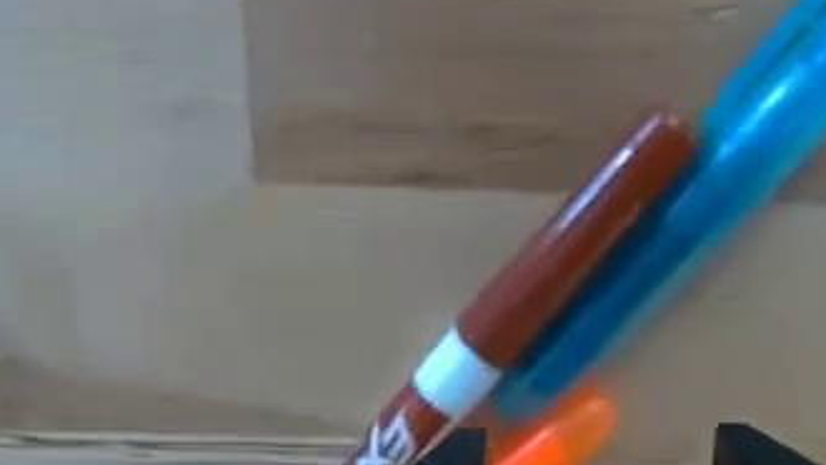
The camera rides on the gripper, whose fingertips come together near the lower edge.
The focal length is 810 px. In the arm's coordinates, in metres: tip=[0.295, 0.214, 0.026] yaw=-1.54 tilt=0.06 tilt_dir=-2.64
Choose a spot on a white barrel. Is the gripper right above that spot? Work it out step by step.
White barrel: at (466, 368)
Going straight down, the gripper lands at: (589, 350)
Error right in the image ≈ -0.021 m
Error up in the image ≈ -0.002 m
Image right, in the arm's axes = (cos(yaw), sin(yaw)) = (cos(-1.54), sin(-1.54)) = (0.031, -1.000)
Image up, in the arm's axes = (-sin(yaw), cos(yaw)) = (1.000, 0.031)
Move = error right × image right + error up × image up = -0.021 × (0.031, -1.000) + (-0.002) × (1.000, 0.031) = (-0.003, 0.021) m
Goal = tip + move = (0.295, 0.214) + (-0.003, 0.021) = (0.292, 0.235) m
Length of the move = √((-0.003)² + 0.021²) = 0.021 m
Lined up (within 0.02 m)? 0.021 ≥ 0.02, so no
